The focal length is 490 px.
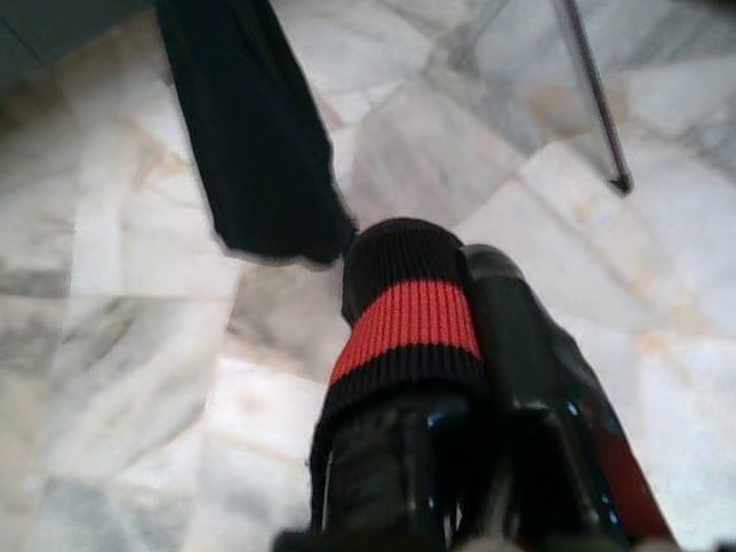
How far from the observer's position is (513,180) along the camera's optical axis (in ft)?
2.687

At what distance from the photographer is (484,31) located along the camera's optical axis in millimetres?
985

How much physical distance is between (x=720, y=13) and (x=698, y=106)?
221 mm

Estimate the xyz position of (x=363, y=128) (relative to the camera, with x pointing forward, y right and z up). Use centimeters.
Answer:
(93.7, -0.9, 28.6)

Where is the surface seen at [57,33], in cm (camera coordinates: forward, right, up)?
(85.9, -55.3, 43.3)

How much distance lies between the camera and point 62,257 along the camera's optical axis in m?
0.954

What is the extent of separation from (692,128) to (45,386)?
1187 mm

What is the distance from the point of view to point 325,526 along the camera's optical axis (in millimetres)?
80

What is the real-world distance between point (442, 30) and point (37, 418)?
105.8 centimetres

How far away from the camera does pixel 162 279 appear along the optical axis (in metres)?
0.883

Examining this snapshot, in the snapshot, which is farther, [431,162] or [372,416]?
[431,162]

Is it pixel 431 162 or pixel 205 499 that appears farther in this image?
pixel 431 162

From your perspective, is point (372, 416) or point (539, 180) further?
point (539, 180)

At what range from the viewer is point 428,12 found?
1048mm

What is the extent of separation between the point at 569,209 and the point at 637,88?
0.285 m

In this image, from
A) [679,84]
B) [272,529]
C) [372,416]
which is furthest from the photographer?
[679,84]

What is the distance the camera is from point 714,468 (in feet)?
1.928

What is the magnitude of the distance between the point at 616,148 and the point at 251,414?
27.07 inches

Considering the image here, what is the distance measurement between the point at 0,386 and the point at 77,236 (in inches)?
11.88

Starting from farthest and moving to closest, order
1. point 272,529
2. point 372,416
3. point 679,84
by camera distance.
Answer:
point 679,84, point 272,529, point 372,416

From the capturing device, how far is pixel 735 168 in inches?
30.03

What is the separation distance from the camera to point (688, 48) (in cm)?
86.6

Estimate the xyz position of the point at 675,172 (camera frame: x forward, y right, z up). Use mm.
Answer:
(775, 498, 167)
